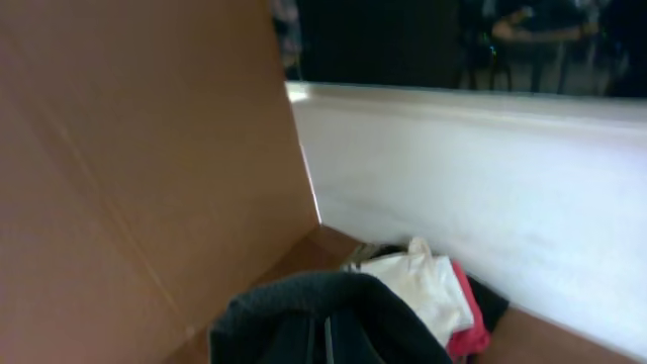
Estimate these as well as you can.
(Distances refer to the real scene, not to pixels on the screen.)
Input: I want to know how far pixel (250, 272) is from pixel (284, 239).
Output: 12.0 cm.
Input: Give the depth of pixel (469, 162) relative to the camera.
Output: 54.1 cm.
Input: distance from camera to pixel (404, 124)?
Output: 59.0 cm.
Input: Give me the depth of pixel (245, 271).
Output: 75.5 cm.
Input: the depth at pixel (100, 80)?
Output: 46.4 cm.
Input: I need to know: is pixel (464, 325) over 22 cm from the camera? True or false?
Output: True.
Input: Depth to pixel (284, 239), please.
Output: 83.7 cm.
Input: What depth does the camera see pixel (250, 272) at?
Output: 77.0 cm.
